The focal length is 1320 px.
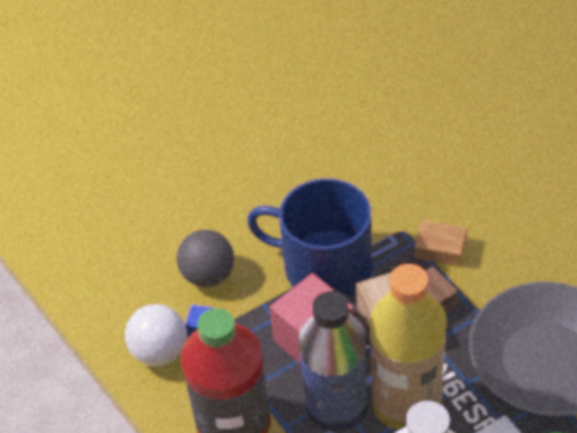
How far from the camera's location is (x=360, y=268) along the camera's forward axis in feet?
4.114

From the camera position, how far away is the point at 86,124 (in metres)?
1.449

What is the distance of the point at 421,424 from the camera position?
3.067 feet

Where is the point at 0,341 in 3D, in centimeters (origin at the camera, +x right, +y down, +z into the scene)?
(-51.7, 22.6, 236.7)

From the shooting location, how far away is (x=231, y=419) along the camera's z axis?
3.684 feet

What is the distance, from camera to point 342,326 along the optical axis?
3.554 ft

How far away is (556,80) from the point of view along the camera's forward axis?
1.448 meters

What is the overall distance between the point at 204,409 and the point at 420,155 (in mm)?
412

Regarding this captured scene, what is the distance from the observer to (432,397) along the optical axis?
1142 mm

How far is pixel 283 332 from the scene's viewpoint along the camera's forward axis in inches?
47.79

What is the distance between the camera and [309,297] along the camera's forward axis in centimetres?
120.8

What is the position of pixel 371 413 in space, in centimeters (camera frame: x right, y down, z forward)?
(7.5, 17.8, 118.6)

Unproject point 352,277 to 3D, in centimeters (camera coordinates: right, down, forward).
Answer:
(6.1, 5.8, 125.4)
